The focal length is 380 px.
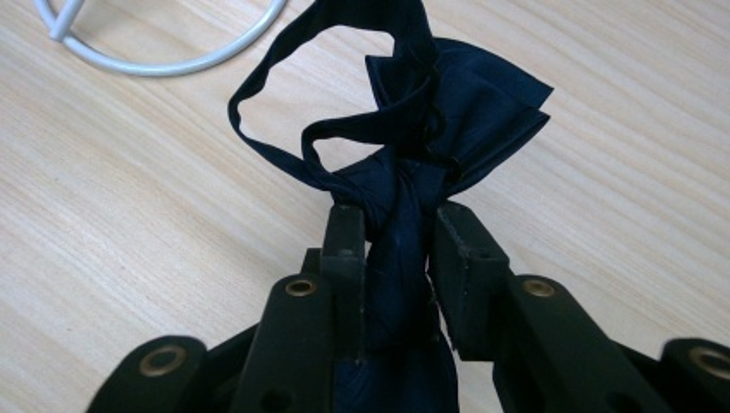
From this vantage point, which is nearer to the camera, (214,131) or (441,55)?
(441,55)

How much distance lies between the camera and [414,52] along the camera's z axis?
0.117m

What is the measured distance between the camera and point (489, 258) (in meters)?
0.074

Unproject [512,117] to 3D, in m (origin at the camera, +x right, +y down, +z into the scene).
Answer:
(0.045, -0.027, 0.113)

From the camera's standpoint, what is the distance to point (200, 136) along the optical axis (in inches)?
7.10

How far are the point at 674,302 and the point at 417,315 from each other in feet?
0.495

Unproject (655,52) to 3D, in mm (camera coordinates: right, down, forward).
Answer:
(150, -79, 192)

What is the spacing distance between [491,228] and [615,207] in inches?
2.42

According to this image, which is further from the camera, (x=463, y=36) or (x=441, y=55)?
(x=463, y=36)

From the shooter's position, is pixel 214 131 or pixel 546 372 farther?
pixel 214 131

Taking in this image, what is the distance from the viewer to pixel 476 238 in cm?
8.3

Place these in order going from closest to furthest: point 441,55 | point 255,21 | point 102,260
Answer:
1. point 441,55
2. point 102,260
3. point 255,21

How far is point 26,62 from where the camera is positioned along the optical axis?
18.5 centimetres

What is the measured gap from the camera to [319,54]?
188mm

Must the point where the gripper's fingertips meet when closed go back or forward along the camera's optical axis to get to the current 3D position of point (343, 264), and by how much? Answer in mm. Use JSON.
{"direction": "back", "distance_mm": 37}

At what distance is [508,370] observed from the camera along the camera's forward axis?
70mm

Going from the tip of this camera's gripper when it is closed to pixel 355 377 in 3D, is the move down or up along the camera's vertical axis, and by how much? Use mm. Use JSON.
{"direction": "down", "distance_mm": 37}

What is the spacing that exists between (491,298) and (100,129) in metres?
0.194

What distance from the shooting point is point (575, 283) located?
173 mm

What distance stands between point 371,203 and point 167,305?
0.115 m

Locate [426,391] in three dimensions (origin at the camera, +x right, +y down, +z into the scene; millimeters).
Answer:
(15, 46, 92)

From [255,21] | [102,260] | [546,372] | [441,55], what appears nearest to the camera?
[546,372]

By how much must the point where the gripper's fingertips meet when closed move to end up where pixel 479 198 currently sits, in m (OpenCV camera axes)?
(0.046, -0.010, 0.066)

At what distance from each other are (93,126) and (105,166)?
2.1 centimetres

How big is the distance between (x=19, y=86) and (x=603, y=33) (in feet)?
0.969

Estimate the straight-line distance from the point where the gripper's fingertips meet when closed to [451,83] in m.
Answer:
0.050

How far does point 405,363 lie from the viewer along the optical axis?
0.095 m
